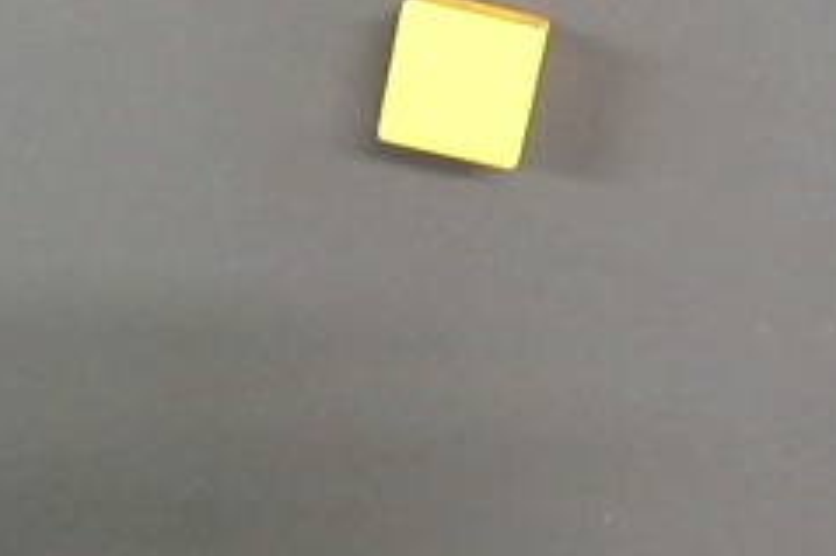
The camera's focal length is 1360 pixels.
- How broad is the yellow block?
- 4.9 cm
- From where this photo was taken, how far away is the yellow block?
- 46.3 cm
